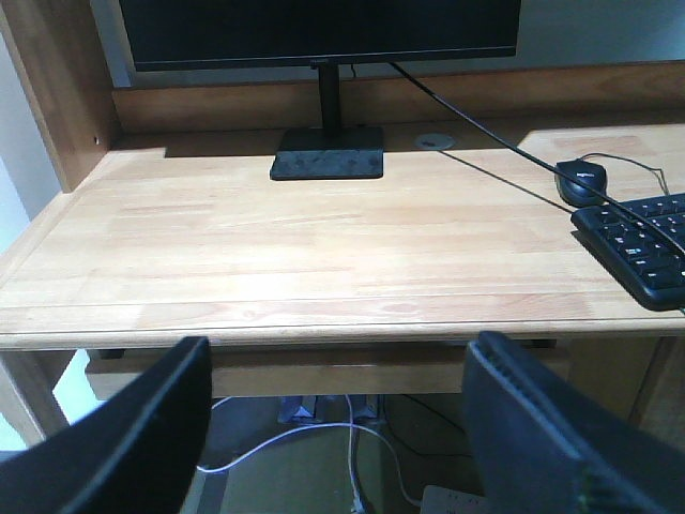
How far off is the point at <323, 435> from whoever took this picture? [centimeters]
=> 133.1 cm
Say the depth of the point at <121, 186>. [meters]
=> 0.798 m
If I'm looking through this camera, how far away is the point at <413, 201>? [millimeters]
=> 735 mm
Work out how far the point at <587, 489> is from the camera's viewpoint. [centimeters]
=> 6.8 cm
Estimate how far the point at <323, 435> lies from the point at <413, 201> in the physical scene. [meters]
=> 0.819 m
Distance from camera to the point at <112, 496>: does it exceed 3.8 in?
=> no
